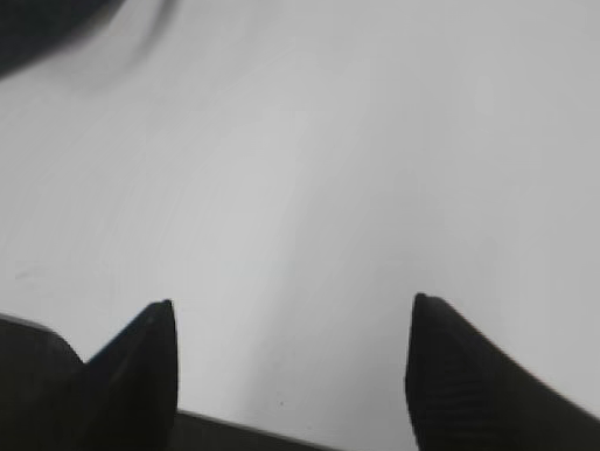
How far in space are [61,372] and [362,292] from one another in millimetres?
175

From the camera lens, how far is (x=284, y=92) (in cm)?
41.3

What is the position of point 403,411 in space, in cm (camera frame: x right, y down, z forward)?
(5.6, 10.2, 31.5)

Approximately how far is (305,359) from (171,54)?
0.244m

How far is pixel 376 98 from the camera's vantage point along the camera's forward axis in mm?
415

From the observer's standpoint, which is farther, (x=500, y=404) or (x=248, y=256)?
(x=248, y=256)

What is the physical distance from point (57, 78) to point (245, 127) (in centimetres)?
13.9

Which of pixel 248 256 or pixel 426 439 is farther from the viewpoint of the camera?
pixel 248 256

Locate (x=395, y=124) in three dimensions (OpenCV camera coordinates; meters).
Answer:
(0.067, -0.072, 0.405)

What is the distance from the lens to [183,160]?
1.258 feet

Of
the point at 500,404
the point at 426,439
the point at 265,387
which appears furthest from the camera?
the point at 265,387

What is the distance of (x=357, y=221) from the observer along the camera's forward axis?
36.9 centimetres

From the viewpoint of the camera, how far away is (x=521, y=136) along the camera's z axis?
0.405 metres

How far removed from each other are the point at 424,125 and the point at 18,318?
0.288 meters

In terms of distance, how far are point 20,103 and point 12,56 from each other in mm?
31

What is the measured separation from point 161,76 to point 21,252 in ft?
0.512

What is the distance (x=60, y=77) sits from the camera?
0.407 m

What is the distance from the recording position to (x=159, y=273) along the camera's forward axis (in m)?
0.346

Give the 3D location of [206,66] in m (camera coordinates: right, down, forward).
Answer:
(-0.069, -0.117, 0.419)

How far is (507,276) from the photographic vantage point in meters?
0.356

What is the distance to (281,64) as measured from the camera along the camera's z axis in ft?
1.389

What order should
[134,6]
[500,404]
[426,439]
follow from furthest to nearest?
[134,6] > [426,439] > [500,404]
